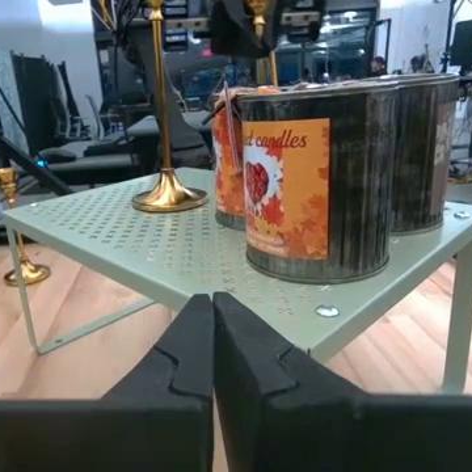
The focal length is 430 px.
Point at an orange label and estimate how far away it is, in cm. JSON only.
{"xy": [286, 144], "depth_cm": 17.0}
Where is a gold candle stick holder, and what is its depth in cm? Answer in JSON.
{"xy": [36, 270], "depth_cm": 63.3}
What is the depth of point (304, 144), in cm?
16.7
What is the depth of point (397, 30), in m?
3.34
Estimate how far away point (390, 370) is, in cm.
37.4
